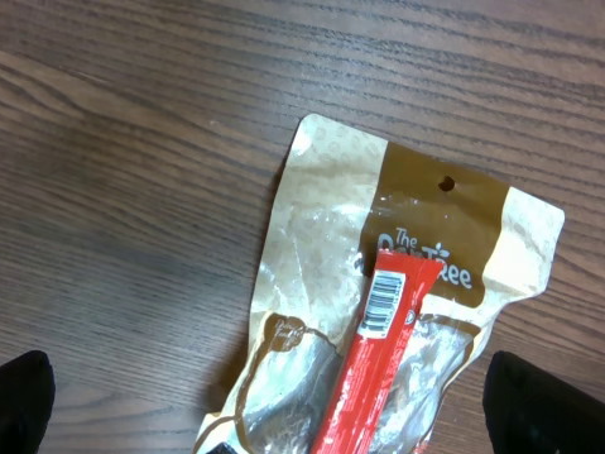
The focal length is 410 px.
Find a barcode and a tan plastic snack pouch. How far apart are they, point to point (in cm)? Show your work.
Barcode: at (389, 280), depth ~ 19.0 cm
Tan plastic snack pouch: at (369, 196), depth ~ 19.9 cm
Difference in the image plane ~ 4.0 cm
Depth difference = 19.9 - 19.0 = 0.9 cm
Distance = sqrt(difference in the image plane**2 + depth difference**2) = sqrt(4.0**2 + 0.9**2) = 4.1 cm
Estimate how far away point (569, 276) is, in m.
0.23
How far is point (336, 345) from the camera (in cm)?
21.7
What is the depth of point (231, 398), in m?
0.23
